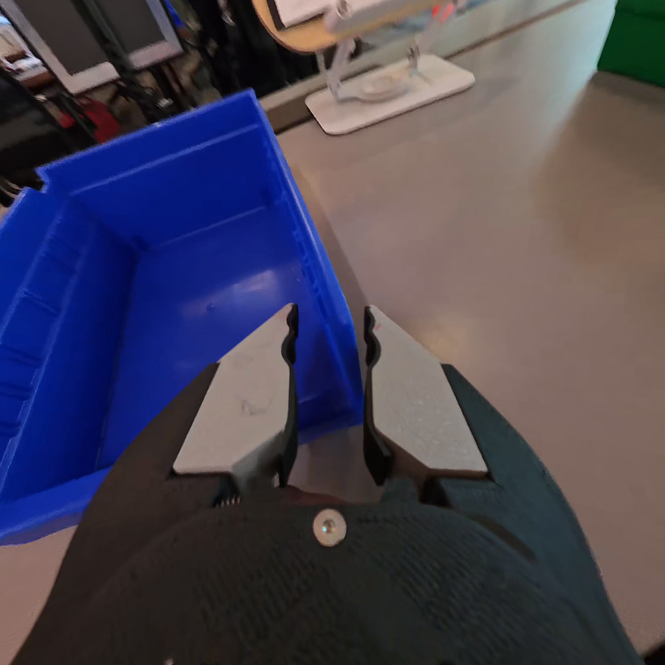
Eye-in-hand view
the spot at x=476, y=133 camera depth (centimetres)	32.9
far object the spot at x=459, y=395 vs the spot at x=62, y=546	spot at x=62, y=546
the spot at x=100, y=116 camera depth (centimetres)	283.3
3D distance between the spot at x=100, y=116 and the spot at x=171, y=356 (centimetres)	407.0
camera range to the spot at x=634, y=55 (centimetres)	31.0
the spot at x=476, y=133 → the spot at x=634, y=55 length (centimetres)	18.3
